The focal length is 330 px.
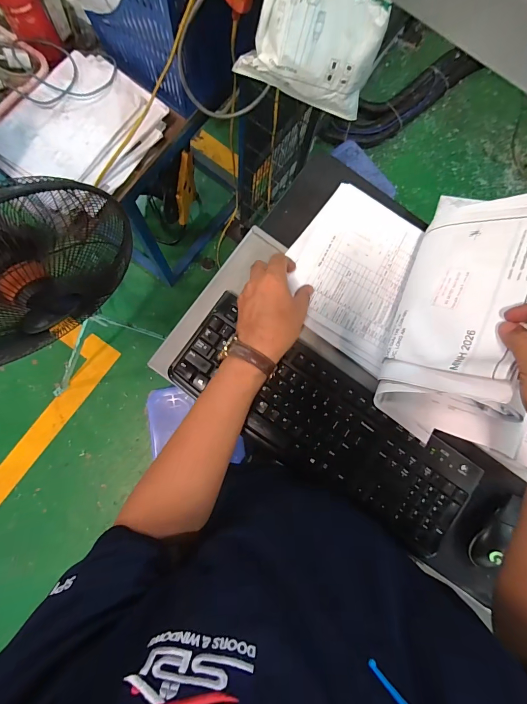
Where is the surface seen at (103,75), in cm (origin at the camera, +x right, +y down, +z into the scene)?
(-38.1, -65.7, 78.7)

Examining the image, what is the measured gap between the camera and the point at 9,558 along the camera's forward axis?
56.07 inches

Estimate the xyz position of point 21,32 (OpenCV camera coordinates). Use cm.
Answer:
(-53.7, -70.7, 73.4)

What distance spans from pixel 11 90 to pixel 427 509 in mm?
1141

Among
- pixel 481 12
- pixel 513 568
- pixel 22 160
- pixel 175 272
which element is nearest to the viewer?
pixel 481 12

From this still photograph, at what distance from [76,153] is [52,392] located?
1160mm

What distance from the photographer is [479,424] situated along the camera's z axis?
1.422 ft

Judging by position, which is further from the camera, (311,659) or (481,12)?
(481,12)

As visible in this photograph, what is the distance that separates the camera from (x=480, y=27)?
0.935 ft

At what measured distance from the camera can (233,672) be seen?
17.9 cm

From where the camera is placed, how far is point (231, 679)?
17.6cm

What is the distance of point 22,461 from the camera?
1425mm

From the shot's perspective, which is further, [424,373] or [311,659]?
[424,373]

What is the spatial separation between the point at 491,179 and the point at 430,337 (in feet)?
6.764

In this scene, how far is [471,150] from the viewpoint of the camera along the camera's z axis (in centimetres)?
187.3

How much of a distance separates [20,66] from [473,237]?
99.1cm

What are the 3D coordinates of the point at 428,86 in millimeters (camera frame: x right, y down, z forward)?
(903, -1452, 1811)

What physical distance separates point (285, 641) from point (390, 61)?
256.0 cm

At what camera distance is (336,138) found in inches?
68.53

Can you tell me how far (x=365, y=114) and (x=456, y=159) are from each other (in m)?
0.594

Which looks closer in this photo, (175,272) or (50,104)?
(50,104)

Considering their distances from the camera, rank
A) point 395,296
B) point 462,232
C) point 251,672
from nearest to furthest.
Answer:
1. point 251,672
2. point 462,232
3. point 395,296

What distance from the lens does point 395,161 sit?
1767mm
